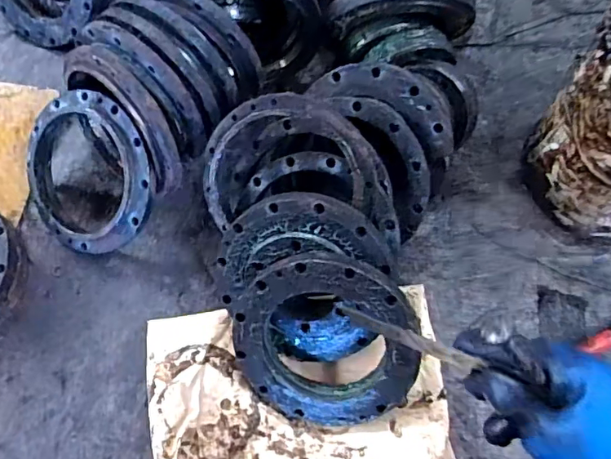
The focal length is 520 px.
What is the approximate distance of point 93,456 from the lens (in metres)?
0.683

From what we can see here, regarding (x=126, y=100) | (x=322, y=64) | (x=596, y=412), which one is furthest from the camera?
(x=322, y=64)

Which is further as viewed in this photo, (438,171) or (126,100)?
(438,171)

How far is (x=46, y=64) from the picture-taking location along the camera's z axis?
877 mm

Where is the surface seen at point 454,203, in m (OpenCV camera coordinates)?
(0.237, -0.041, 0.838)

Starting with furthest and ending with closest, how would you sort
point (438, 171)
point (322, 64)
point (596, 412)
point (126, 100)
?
1. point (322, 64)
2. point (438, 171)
3. point (126, 100)
4. point (596, 412)

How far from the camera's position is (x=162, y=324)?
72.2cm

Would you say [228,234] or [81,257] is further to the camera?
[81,257]

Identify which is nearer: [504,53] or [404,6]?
[404,6]

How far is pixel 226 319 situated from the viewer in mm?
740

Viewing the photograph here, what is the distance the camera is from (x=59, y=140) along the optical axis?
831 mm

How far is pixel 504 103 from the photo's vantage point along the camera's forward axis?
915 mm

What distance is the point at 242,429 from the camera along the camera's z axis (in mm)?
701

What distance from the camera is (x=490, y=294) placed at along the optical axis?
2.600ft

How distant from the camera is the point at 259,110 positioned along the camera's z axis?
668mm

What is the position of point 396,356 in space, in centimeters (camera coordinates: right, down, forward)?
(11.3, 16.0, 65.6)

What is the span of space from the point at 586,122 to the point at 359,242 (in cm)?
33.7

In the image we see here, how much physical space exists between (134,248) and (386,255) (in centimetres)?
39.0

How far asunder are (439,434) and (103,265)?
53.0 centimetres

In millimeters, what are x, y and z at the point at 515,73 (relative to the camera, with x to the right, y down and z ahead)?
(368, -273, 930)

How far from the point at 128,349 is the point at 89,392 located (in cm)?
7.7

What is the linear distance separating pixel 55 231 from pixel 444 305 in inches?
23.81
